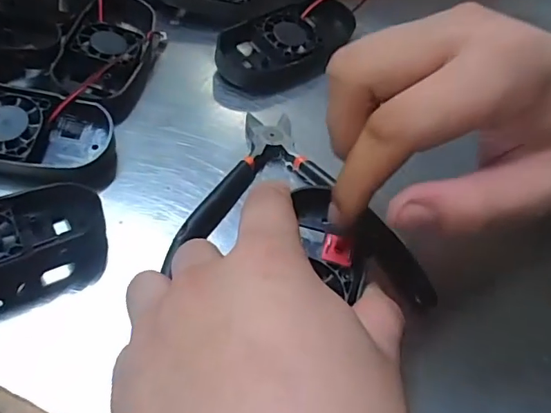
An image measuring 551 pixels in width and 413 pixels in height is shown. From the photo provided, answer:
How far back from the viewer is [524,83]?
169 mm

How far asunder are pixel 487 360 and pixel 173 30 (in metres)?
0.301

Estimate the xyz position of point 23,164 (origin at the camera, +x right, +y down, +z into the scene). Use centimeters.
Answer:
(-13.2, -2.2, 24.4)

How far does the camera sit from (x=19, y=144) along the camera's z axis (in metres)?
0.250

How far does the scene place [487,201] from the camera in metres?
0.177

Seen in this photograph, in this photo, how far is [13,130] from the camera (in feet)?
0.831

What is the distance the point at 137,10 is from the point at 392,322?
294 mm

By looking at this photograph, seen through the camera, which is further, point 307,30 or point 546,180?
point 307,30

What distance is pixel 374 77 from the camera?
0.182 m

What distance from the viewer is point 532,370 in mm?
238

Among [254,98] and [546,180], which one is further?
[254,98]

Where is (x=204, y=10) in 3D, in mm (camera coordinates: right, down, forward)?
(-55, -150, 369)

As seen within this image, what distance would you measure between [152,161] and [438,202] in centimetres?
20.5

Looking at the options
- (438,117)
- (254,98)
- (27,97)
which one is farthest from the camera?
(254,98)

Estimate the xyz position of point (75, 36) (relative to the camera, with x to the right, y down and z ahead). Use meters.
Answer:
(-0.129, -0.110, 0.305)

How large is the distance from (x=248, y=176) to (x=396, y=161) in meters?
0.111

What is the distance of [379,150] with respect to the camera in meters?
0.177

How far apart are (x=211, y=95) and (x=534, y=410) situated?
0.816 ft

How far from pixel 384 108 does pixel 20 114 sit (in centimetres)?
19.6

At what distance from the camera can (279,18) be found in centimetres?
35.2

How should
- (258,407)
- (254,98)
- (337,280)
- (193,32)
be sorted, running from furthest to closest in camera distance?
(193,32) → (254,98) → (337,280) → (258,407)

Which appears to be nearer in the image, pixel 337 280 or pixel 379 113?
pixel 379 113

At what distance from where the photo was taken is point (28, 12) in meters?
0.325
